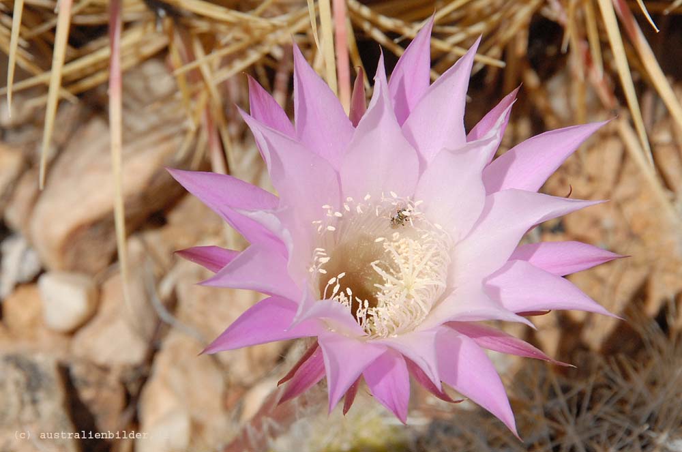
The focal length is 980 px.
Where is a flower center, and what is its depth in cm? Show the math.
Position in the image: (382, 263)
Edge pixels: (327, 206), (427, 313)
Apparent size = sqrt((427 - 327)^2 + (313 - 206)^2) = 146 px
Physical size: about 3.2 cm
Depth = focal length * physical size / apparent size = 980 * 3.2 / 146 = 21.5 cm
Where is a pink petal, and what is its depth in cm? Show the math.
Position in the image: (505, 230)
Edge pixels: (451, 272), (599, 201)
Apparent size = sqrt((599 - 451)^2 + (272 - 201)^2) = 164 px
Physical size: about 3.2 cm
Depth = focal length * physical size / apparent size = 980 * 3.2 / 164 = 19.1 cm
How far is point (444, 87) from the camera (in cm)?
18.9
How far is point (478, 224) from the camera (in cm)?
19.5
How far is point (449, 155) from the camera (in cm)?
19.1
